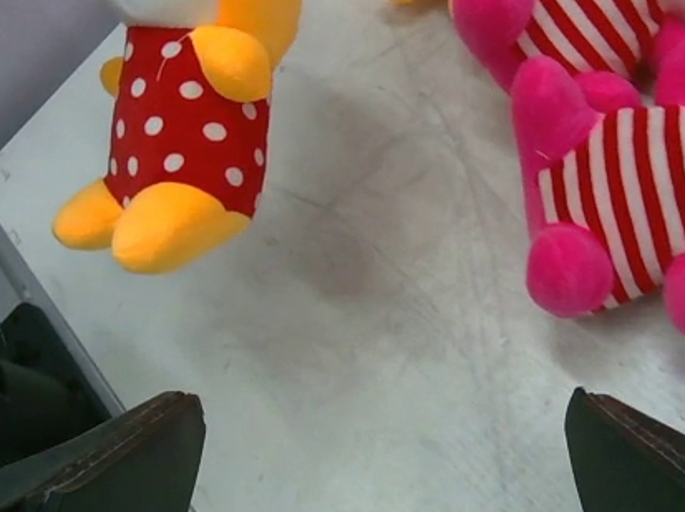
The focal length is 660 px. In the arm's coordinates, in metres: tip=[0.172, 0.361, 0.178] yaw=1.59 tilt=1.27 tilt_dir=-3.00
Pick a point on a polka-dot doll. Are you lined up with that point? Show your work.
Polka-dot doll: at (179, 186)
Spot straight below the gripper: (523, 486)
Gap right in the image ≈ -0.098 m
Gap up in the image ≈ 0.103 m
Image right, in the arm's axes = (cos(yaw), sin(yaw)) = (cos(1.59), sin(1.59)) = (-0.019, 1.000)
Image up, in the arm's axes = (-sin(yaw), cos(yaw)) = (-1.000, -0.019)
Move = gap right · image right + gap up · image up = -0.098 · (-0.019, 1.000) + 0.103 · (-1.000, -0.019) = (-0.101, -0.100) m
New position = tip + move = (0.172, 0.361) + (-0.101, -0.100) = (0.071, 0.261) m
Length of the move = √((-0.101)² + (-0.100)²) = 0.142 m
Lined up (within 0.02 m)? 0.142 ≥ 0.02, so no
